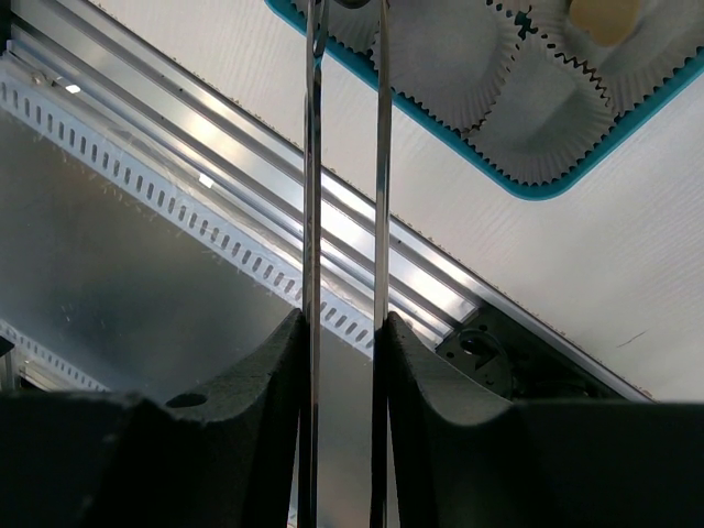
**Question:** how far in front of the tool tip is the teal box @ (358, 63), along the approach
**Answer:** approximately 0.131 metres

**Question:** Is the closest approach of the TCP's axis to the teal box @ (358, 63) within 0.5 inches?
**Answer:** no

